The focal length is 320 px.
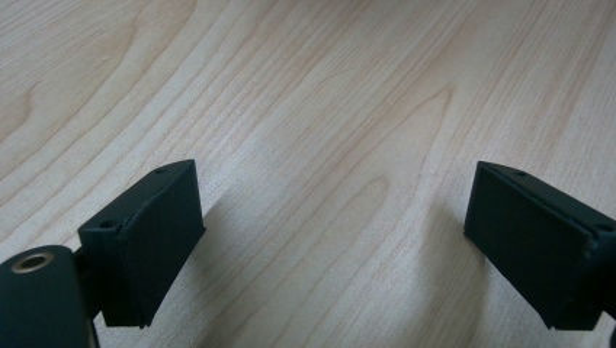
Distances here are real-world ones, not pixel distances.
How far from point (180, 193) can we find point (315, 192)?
4.4 centimetres

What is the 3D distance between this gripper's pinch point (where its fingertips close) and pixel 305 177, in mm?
13

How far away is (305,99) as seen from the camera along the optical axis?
0.402ft

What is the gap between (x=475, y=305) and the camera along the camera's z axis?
92mm

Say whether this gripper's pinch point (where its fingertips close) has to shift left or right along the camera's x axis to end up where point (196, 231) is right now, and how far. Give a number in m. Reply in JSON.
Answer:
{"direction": "left", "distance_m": 0.042}

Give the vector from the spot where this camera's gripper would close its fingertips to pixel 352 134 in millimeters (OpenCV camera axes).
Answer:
(7, -22, 3)

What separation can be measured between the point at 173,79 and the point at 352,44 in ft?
0.249

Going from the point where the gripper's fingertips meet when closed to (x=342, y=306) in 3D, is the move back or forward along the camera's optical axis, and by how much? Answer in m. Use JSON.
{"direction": "back", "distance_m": 0.022}

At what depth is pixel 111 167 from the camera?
110mm

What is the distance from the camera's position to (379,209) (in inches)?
4.10

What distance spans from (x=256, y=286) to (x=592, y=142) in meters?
0.130

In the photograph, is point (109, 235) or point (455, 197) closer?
point (109, 235)

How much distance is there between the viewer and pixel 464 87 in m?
0.126

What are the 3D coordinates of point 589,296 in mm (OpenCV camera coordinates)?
(54, 24, 60)

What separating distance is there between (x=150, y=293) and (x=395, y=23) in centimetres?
14.0

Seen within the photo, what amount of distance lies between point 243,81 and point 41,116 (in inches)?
3.03

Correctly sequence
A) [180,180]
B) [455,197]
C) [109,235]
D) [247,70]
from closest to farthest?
[109,235] < [180,180] < [455,197] < [247,70]

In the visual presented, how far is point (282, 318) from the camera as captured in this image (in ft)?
0.296

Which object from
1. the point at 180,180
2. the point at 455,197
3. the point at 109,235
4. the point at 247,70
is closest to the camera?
the point at 109,235

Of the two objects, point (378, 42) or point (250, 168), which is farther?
point (378, 42)

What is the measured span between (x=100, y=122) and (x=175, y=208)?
67mm

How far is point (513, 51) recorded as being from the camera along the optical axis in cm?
13.5

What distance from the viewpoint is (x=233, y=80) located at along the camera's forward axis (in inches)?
4.98

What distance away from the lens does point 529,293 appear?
0.071m

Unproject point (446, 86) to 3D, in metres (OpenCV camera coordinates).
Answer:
(0.056, -0.035, 0.126)

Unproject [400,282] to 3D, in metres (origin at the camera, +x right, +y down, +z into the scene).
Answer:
(0.028, 0.032, 0.094)
